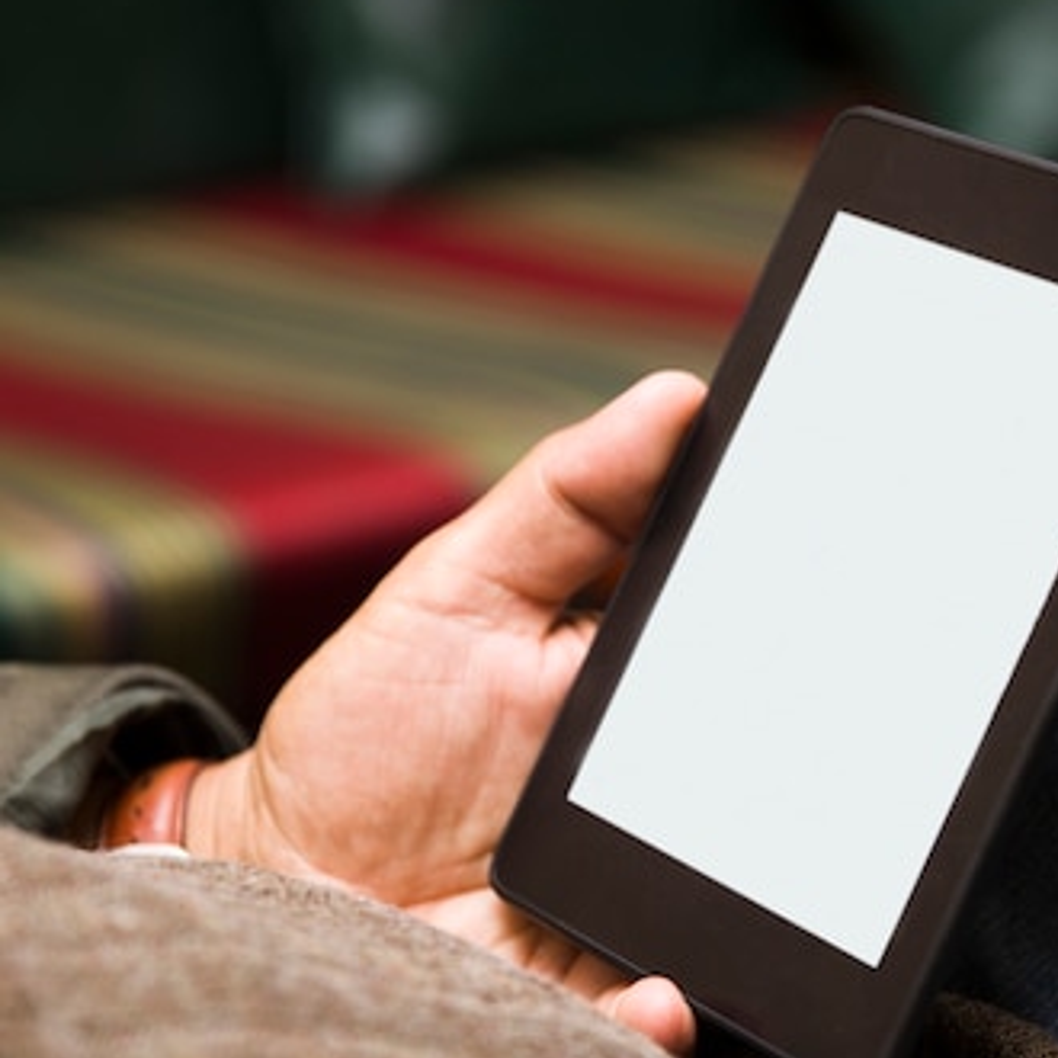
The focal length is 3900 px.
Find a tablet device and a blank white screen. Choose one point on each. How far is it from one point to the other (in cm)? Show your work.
Tablet device: pixel (870, 581), depth ≈ 70.9 cm
Blank white screen: pixel (867, 578), depth ≈ 71.0 cm
Difference across the image ≈ 0.1 cm
Depth difference = 71.0 − 70.9 = 0.1 cm
Straight-line distance = √(difference across the image² + depth difference²) = √(0.1² + 0.1²) = 0.1 cm
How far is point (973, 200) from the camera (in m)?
0.718
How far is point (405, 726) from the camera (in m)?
0.809
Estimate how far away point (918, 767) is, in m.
0.688
